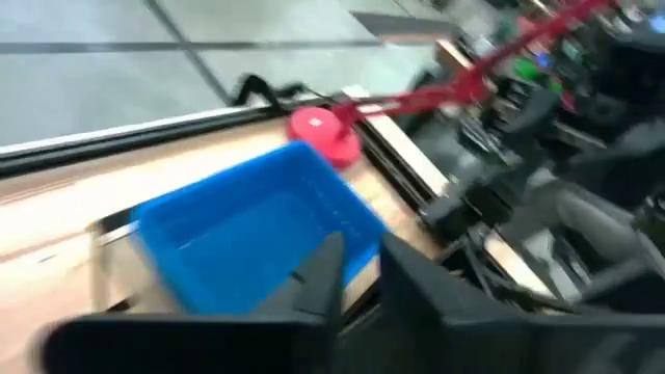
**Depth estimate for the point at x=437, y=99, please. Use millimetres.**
roughly 531 millimetres

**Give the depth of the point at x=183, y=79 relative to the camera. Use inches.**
roughly 71.2 inches

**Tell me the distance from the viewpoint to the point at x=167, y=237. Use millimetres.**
roughly 224 millimetres

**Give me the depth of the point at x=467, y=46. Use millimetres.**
roughly 1628 millimetres

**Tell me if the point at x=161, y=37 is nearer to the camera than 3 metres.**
yes

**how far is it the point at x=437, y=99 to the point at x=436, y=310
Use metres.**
roughly 0.519 metres

